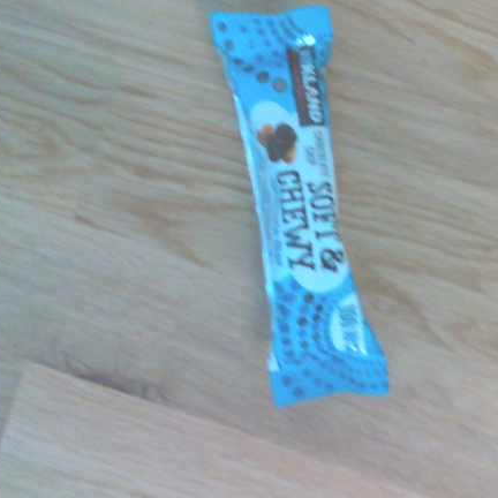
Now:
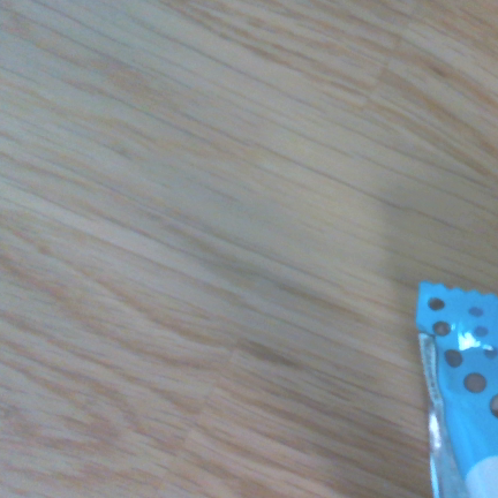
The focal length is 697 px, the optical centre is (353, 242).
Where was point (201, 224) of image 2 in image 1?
[92, 25]
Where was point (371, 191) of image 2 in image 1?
out of view
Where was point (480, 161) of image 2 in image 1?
out of view
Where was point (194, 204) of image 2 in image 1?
[86, 15]
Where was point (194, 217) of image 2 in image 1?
[87, 22]
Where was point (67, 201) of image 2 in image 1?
[15, 21]
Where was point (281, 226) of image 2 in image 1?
[138, 21]
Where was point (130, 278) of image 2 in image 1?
[56, 60]
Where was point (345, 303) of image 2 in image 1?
[182, 61]
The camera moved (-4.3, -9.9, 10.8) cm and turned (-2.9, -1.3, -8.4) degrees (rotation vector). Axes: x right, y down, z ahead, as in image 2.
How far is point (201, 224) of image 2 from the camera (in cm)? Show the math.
Match in image 1: (92, 25)
Lens distortion: small
Corrected for the turn = (92, 25) rotated by (2.9, 1.3, 8.4) degrees = (143, -48)
Shift in y = -48 - 224 = -272 px
Pixels from centre = -48 - 242 = -290 px
Depth = (focal length * move down - pixels from centre * move ahead) / shift = (697 * (-9.9) - (-290) * 10.8) / (-272) = (-6900.3 - (-3132)) / (-272) = -3768.3 / (-272) = 13.9 cm
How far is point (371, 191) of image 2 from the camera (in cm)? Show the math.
Match in image 1: out of view, so can't triangulate
Depth: about 14.4 cm
